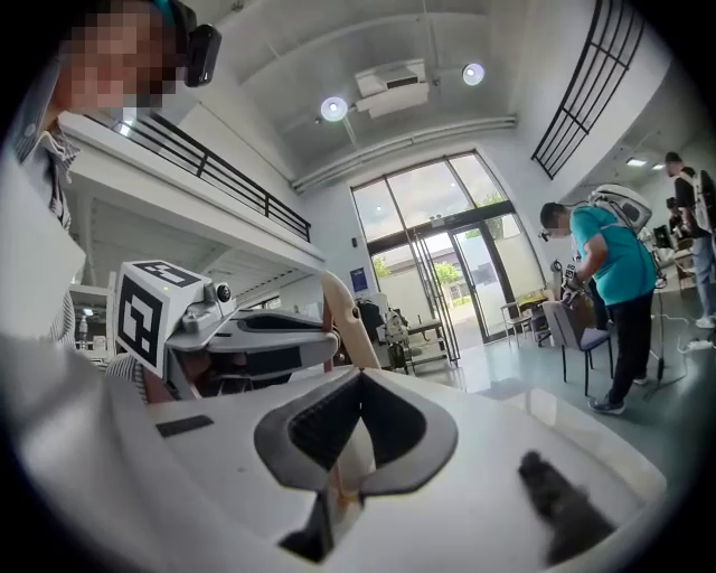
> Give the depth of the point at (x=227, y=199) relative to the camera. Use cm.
It's 161.1 cm away.
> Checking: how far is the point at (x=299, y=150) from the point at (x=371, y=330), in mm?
Approximately 4986 mm.
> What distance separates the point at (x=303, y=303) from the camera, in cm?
Somewhere near 380.2 cm.
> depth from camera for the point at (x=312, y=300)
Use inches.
Somewhere near 147.5 in.
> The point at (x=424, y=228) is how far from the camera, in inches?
Roughly 136.9 in.
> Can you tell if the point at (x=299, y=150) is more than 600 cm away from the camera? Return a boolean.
false
